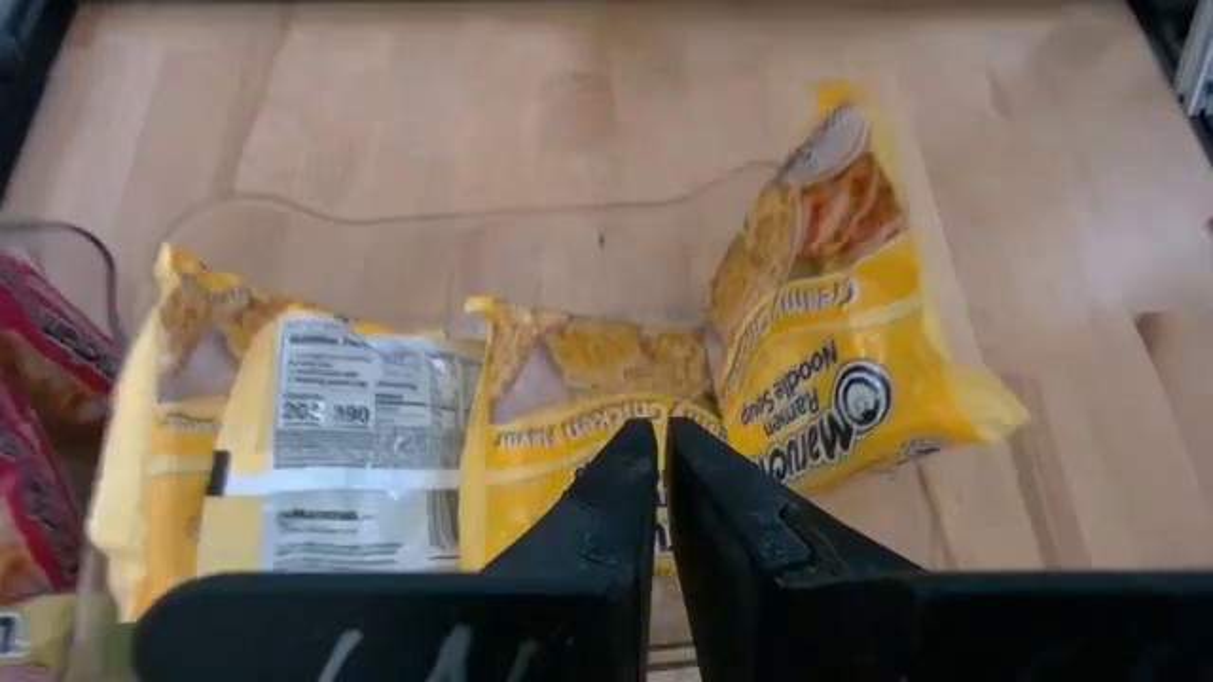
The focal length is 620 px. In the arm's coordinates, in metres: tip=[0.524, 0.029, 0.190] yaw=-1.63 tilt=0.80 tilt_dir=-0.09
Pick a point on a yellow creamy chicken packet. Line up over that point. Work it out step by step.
Yellow creamy chicken packet: pixel (582, 372)
Going straight down, the gripper lands at: (623, 569)
Offset right in the image ≈ -0.018 m
Offset up in the image ≈ 0.066 m
Image right, in the arm's axes = (cos(yaw), sin(yaw)) = (cos(-1.63), sin(-1.63)) = (-0.059, -0.998)
Image up, in the arm's axes = (-sin(yaw), cos(yaw)) = (0.998, -0.059)
Move = offset right · image right + offset up · image up = -0.018 · (-0.059, -0.998) + 0.066 · (0.998, -0.059) = (0.067, 0.014) m
Goal = tip + move = (0.524, 0.029) + (0.067, 0.014) = (0.591, 0.043) m
Distance to move = √(0.067² + 0.014²) = 0.068 m
Already lined up (within 0.02 m)? 0.068 ≥ 0.02, so no
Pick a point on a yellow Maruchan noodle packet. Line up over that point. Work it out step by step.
Yellow Maruchan noodle packet: pixel (334, 491)
Going straight down, the gripper lands at: (623, 569)
Offset right in the image ≈ -0.098 m
Offset up in the image ≈ 0.014 m
Image right, in the arm's axes = (cos(yaw), sin(yaw)) = (cos(-1.63), sin(-1.63)) = (-0.059, -0.998)
Image up, in the arm's axes = (-sin(yaw), cos(yaw)) = (0.998, -0.059)
Move = offset right · image right + offset up · image up = -0.098 · (-0.059, -0.998) + 0.014 · (0.998, -0.059) = (0.020, 0.097) m
Goal = tip + move = (0.524, 0.029) + (0.020, 0.097) = (0.544, 0.126) m
Distance to move = √(0.020² + 0.097²) = 0.099 m
Already lined up (within 0.02 m)? 0.099 ≥ 0.02, so no
